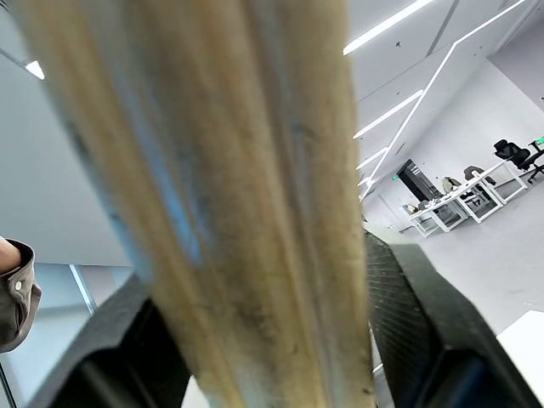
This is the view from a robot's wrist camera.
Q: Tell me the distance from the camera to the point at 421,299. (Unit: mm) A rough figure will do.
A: ~54 mm.
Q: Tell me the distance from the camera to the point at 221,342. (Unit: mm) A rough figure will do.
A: ~63 mm.
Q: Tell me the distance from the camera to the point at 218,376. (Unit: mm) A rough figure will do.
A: ~67 mm.
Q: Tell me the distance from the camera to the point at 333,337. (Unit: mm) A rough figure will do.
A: ~62 mm.
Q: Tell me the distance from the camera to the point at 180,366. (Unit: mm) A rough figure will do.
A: ~65 mm.
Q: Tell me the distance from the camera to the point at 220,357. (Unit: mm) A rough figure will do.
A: ~65 mm.
